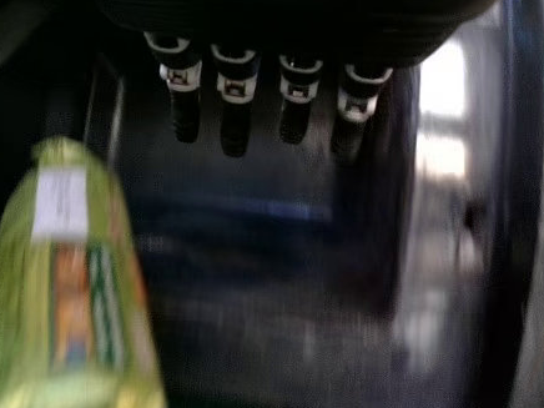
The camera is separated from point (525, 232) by 5 inches.
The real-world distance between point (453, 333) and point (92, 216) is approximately 5 inches.
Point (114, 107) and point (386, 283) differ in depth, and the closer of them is point (386, 283).
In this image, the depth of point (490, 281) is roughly 6 inches.
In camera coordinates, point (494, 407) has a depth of 5 inches.
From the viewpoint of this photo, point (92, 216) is 6 inches away.
